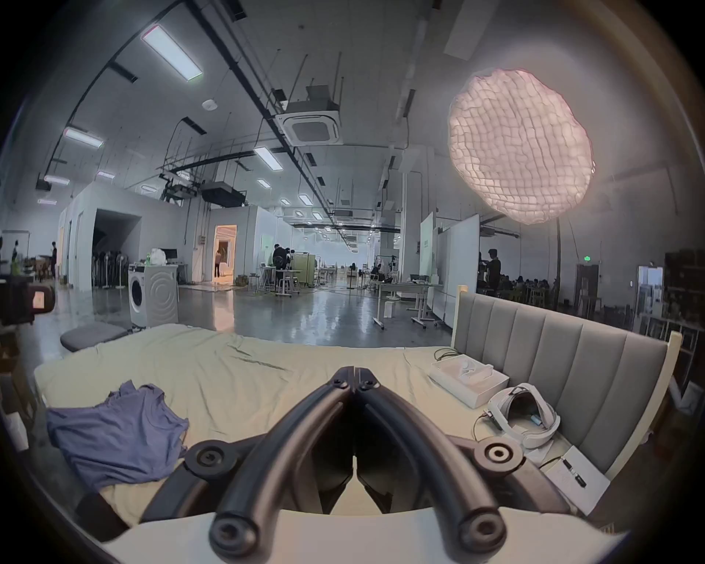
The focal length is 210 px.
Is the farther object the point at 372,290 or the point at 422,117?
the point at 372,290

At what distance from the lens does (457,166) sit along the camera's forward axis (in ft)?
3.411

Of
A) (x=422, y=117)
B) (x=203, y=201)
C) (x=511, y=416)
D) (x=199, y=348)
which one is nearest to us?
(x=511, y=416)

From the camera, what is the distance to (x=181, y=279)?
572.5 centimetres

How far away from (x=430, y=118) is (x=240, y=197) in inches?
258.62

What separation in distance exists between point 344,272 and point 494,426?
6.769m

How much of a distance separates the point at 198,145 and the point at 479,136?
25.767 ft

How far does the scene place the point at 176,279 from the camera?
219.6cm

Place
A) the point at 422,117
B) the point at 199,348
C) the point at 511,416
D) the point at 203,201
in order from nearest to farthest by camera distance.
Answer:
1. the point at 511,416
2. the point at 199,348
3. the point at 422,117
4. the point at 203,201

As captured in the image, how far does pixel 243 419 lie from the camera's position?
455mm

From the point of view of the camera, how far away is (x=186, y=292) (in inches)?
184.81

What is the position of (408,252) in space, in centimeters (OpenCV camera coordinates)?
(165.8, -87.2, 601.0)

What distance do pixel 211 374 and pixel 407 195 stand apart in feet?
21.368

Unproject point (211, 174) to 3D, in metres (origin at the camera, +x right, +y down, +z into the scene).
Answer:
(-5.057, -3.846, 5.746)

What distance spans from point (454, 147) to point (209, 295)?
582.5 centimetres

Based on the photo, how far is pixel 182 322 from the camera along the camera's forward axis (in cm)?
238.9

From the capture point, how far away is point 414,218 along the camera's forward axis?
19.558ft

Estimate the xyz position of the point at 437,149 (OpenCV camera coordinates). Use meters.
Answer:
(2.743, -4.308, 5.541)

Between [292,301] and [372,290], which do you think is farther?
[372,290]

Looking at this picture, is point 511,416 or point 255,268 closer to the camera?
point 511,416

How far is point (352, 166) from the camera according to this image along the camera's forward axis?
6956 mm

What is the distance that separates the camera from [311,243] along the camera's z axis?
741.1cm

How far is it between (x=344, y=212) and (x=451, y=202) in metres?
3.876
